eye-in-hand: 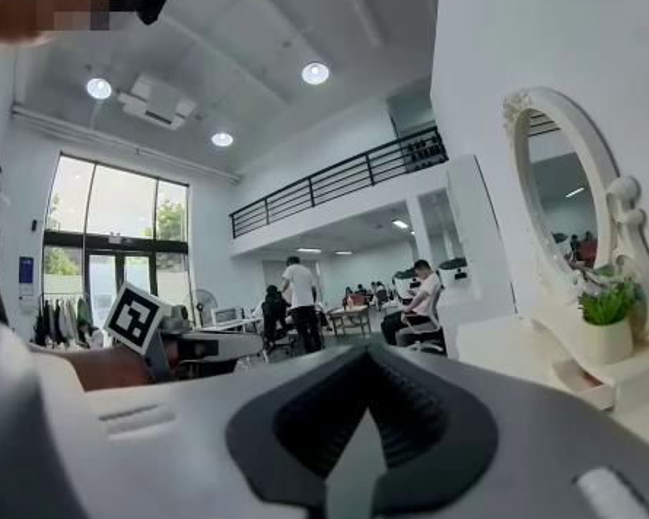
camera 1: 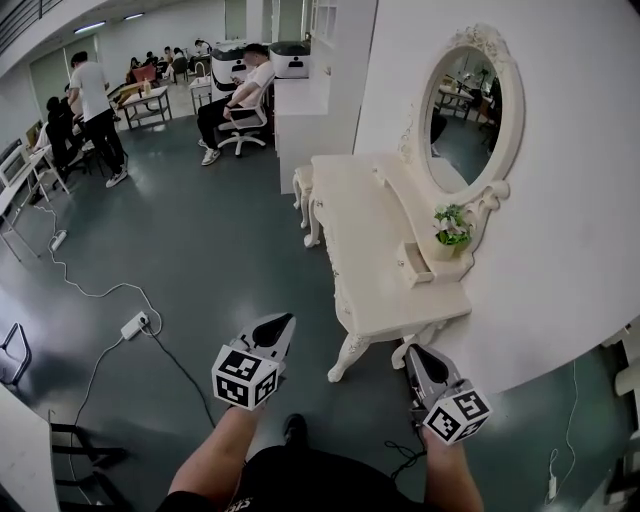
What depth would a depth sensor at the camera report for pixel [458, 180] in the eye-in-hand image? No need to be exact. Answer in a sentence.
In camera coordinates, pixel [458, 180] in the eye-in-hand image has a depth of 1.5 meters.

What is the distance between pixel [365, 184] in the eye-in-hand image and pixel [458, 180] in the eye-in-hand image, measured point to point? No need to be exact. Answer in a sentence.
The actual distance between pixel [365, 184] in the eye-in-hand image and pixel [458, 180] in the eye-in-hand image is close to 3.1 meters.

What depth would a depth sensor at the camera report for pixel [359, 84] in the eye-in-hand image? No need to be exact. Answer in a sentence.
The estimated depth of pixel [359, 84] in the eye-in-hand image from the camera is 4.3 meters.

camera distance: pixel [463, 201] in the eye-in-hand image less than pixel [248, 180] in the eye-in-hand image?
Yes

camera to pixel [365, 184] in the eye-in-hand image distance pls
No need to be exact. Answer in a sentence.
Pixel [365, 184] in the eye-in-hand image lies at roughly 4.5 meters from the camera.

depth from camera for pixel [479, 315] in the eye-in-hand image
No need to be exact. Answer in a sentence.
Seen from the camera, pixel [479, 315] in the eye-in-hand image lies at a depth of 1.4 meters.

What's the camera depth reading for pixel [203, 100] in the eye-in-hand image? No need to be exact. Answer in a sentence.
Pixel [203, 100] in the eye-in-hand image appears at a camera distance of 4.4 meters.

